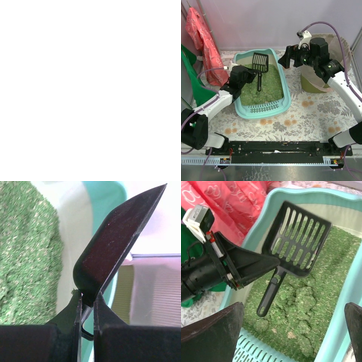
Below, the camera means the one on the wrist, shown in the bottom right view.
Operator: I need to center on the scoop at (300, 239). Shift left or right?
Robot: right
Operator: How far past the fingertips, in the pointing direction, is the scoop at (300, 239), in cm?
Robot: 19.2
